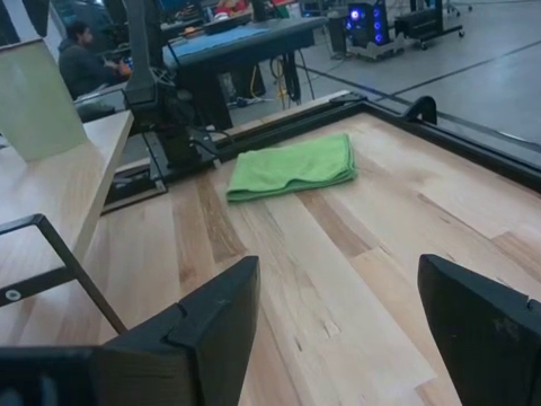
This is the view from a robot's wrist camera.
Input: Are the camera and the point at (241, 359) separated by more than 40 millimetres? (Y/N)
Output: Y.
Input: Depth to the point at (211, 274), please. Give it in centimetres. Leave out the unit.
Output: 42.4
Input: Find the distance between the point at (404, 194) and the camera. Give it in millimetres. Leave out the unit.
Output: 448
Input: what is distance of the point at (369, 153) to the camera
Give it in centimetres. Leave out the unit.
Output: 56.5
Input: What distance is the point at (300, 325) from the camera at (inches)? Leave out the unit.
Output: 12.8
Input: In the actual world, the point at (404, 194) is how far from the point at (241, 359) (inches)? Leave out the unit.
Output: 15.9
